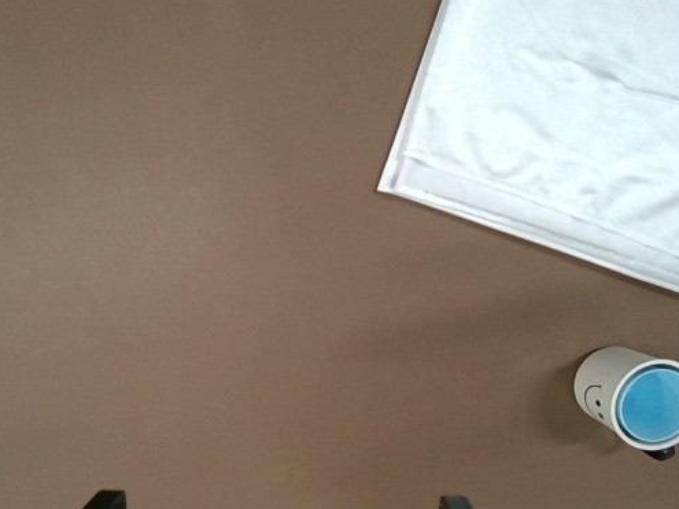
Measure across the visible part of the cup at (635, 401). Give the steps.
True size: about 9.0 cm
Edges: (623, 440), (651, 355)
Size in the image = sqrt((651 - 623)^2 + (440 - 355)^2) = 89 px
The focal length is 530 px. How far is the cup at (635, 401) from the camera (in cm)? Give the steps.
Depth = focal length * true size / size in the image = 530 * 9.0 / 89 = 53.6 cm
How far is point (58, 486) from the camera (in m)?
0.612
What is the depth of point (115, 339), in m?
0.587
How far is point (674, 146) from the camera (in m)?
0.572
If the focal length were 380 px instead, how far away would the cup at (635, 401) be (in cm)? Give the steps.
Depth = focal length * true size / size in the image = 380 * 9.0 / 89 = 38.4 cm
